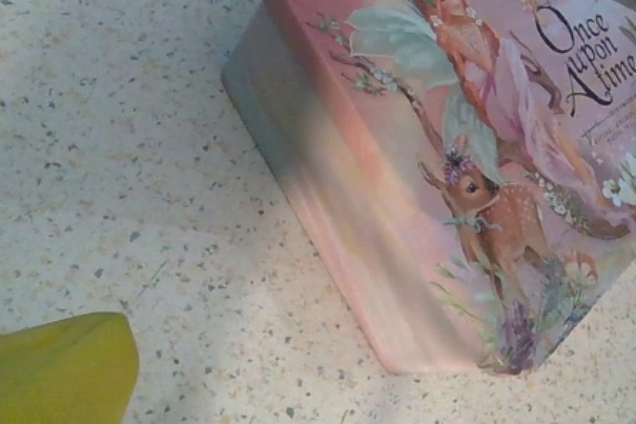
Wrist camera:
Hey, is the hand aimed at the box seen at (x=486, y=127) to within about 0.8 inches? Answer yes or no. No
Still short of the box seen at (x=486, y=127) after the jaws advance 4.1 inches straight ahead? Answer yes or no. Yes
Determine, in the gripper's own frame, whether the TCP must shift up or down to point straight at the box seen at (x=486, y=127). Down
